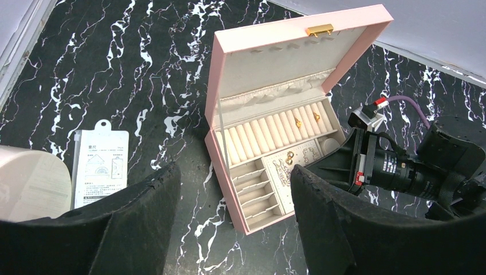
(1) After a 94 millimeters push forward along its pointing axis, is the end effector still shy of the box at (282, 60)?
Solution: yes
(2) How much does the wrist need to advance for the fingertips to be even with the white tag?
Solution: 137 millimeters
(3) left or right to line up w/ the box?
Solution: right
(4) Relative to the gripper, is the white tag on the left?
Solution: yes
